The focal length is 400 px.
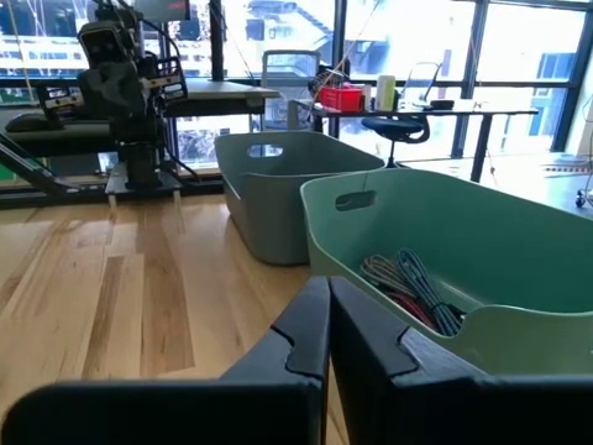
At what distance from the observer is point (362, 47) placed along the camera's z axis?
3757 millimetres

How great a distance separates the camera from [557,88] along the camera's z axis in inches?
185.18

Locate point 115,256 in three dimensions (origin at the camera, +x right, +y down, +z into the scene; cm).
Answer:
(-23.1, 4.4, 50.8)

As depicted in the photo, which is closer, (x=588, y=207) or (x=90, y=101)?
(x=90, y=101)

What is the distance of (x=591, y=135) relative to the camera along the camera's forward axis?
179.90 inches

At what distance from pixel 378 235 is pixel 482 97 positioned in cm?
465.8

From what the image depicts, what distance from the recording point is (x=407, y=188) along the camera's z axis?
0.47 meters

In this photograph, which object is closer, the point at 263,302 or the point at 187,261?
the point at 263,302

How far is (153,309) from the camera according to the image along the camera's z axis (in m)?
0.40

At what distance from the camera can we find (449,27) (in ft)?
13.05

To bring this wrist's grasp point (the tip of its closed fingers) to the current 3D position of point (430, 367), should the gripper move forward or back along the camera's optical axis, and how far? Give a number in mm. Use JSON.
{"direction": "back", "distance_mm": 49}

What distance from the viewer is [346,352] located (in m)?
0.08

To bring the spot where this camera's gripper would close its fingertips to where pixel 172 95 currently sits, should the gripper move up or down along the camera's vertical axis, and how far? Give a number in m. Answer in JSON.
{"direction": "up", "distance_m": 0.194}

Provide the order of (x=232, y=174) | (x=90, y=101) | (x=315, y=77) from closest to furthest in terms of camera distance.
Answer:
(x=90, y=101) → (x=232, y=174) → (x=315, y=77)

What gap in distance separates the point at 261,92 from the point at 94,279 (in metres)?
0.82

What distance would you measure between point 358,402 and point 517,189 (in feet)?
13.10

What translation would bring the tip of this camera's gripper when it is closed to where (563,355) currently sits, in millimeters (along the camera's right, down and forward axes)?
(141, 56, 116)

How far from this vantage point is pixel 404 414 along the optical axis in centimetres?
5.4

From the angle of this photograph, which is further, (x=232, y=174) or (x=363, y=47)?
(x=363, y=47)

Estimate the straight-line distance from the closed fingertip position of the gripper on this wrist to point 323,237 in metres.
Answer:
0.32

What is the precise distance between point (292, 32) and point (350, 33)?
558mm

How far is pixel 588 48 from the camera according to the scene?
4.63m

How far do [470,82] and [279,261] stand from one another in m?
4.50

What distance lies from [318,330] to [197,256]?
46.2 centimetres

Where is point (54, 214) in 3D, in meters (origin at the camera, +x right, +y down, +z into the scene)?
(-0.384, -0.013, 0.630)

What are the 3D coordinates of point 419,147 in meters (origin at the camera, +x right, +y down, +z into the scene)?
(1.276, -0.775, 4.169)

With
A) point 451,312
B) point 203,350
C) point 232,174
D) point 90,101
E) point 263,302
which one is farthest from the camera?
point 232,174
